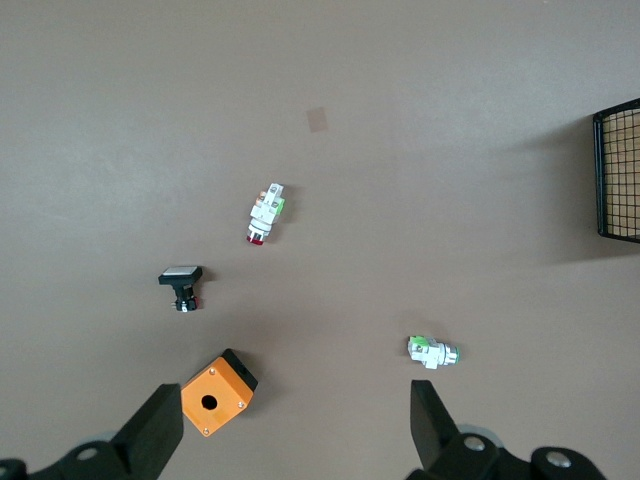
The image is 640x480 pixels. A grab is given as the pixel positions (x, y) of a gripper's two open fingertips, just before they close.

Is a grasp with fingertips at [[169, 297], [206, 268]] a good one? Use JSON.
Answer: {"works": true}

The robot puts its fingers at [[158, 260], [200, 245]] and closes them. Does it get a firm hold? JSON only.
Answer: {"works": false, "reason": "misses"}

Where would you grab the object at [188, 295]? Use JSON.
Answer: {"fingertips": [[167, 261], [201, 313]]}

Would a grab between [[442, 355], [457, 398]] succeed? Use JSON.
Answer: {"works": false, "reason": "finger_hits_object"}

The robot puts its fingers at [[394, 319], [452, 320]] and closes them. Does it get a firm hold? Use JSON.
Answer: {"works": false, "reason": "misses"}

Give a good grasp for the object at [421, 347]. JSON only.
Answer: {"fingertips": [[402, 349], [459, 349]]}

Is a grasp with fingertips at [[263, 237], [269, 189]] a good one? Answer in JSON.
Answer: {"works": false, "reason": "too_narrow"}

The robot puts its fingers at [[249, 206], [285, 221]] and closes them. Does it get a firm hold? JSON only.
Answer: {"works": true}

